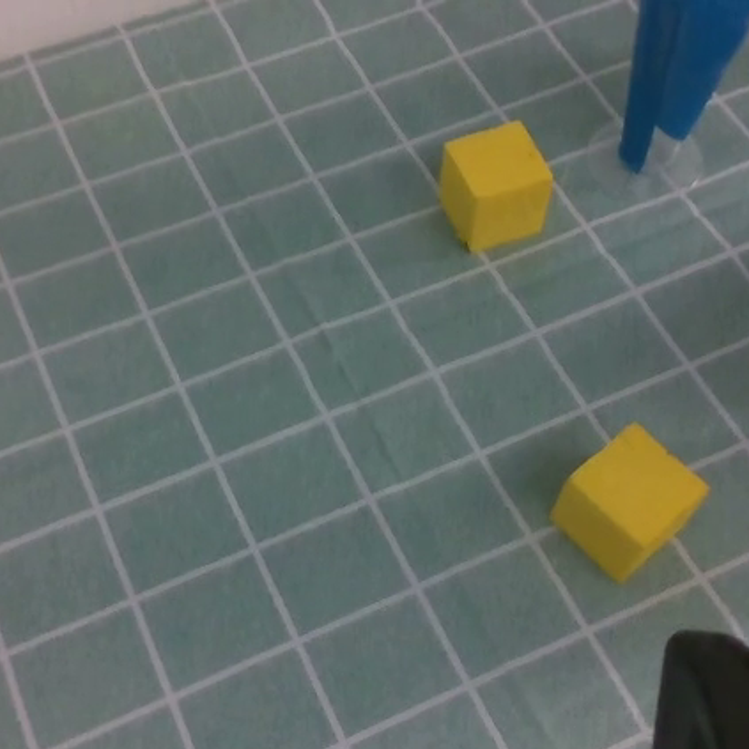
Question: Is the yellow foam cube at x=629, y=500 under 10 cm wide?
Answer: yep

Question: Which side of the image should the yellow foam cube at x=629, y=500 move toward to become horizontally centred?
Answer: left

